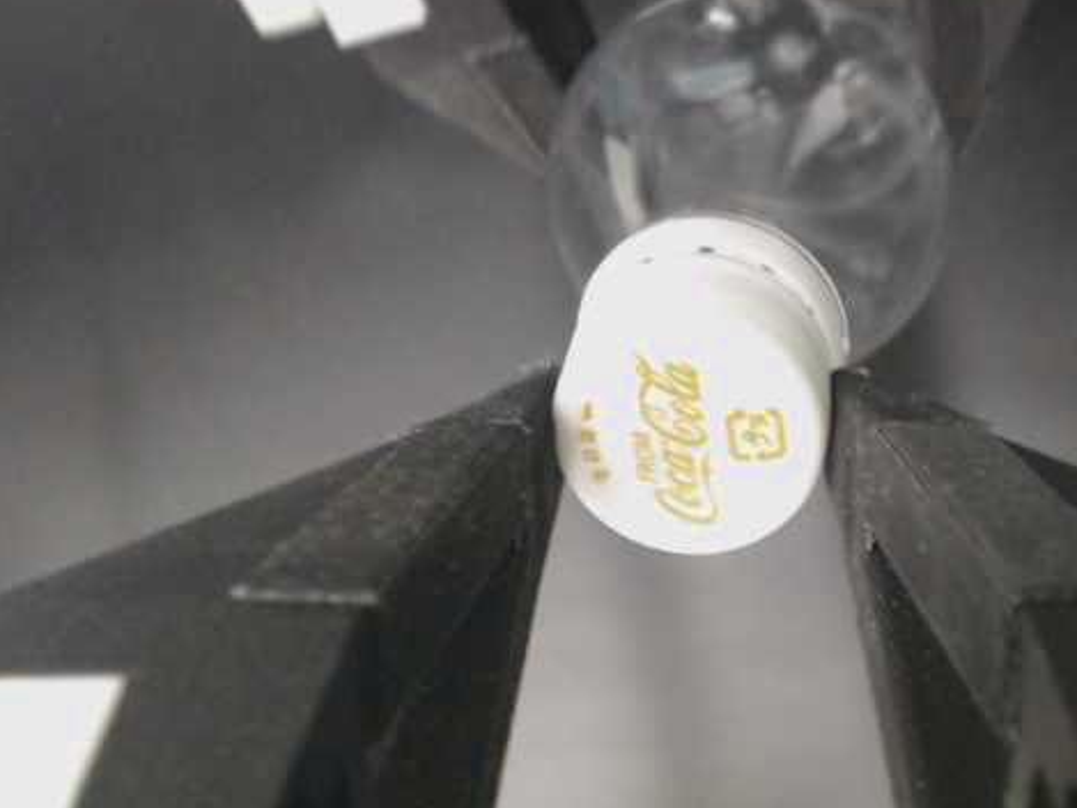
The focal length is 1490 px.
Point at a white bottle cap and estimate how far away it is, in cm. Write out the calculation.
Location: (708, 343)
Endpoints: (662, 550), (736, 218)
Span in the image = √((736 - 662)² + (550 - 218)²) = 340 px
Real span ≈ 4.0 cm
Distance from the camera = focal length × real span / span in the image = 1490 × 4.0 / 340 = 17.5 cm
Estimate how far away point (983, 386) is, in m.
0.379
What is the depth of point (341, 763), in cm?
9.4
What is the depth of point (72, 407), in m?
0.416
